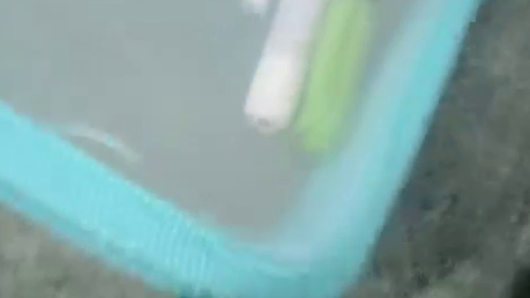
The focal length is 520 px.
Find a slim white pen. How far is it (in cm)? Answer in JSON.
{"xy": [275, 90], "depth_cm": 16.2}
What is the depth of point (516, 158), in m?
0.198
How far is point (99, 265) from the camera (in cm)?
17.9
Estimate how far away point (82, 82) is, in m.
0.152
